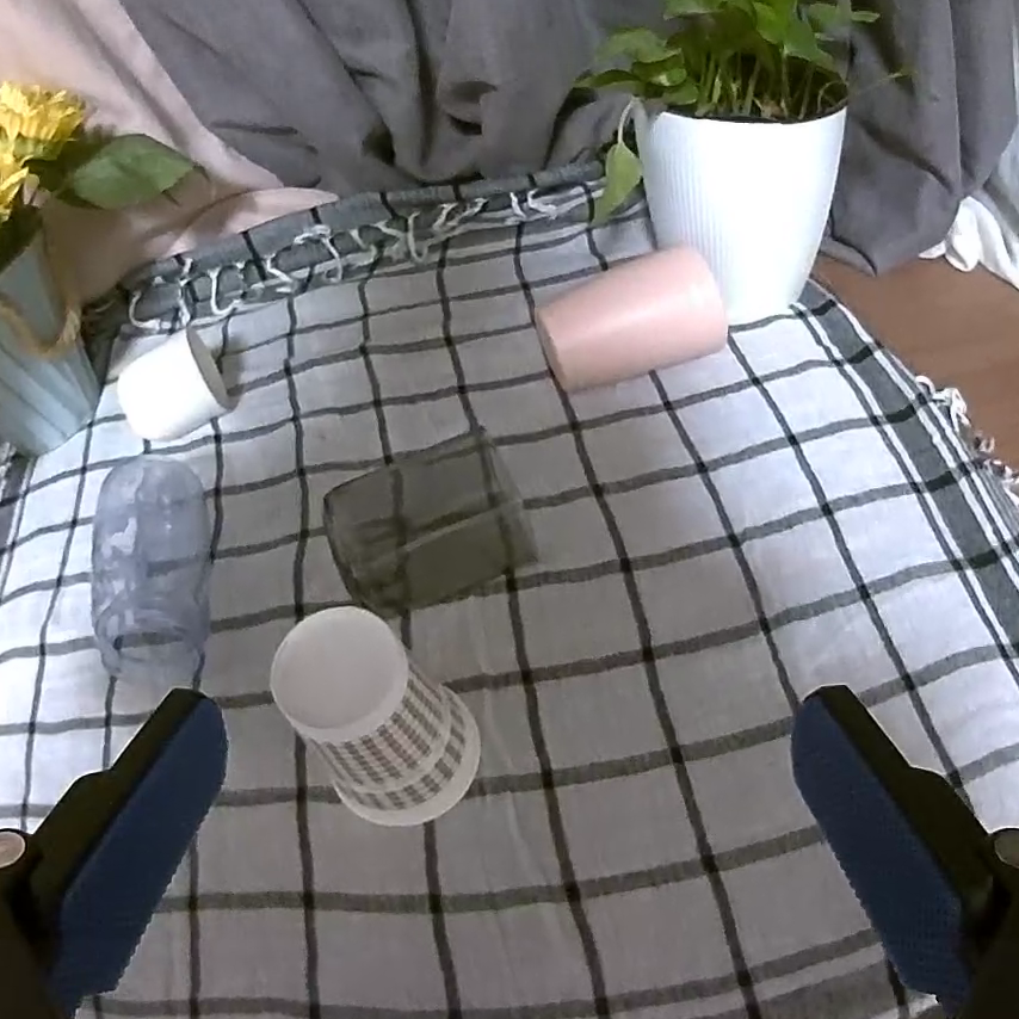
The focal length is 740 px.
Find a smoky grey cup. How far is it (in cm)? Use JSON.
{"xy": [431, 533], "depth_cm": 38.6}
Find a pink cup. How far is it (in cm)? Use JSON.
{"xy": [630, 319], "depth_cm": 42.7}
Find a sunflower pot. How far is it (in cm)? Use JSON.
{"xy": [19, 360], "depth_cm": 45.6}
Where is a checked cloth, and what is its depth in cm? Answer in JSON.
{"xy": [675, 742], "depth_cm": 31.3}
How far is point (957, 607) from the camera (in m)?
0.33
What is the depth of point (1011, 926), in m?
0.05
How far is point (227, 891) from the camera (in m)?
0.29
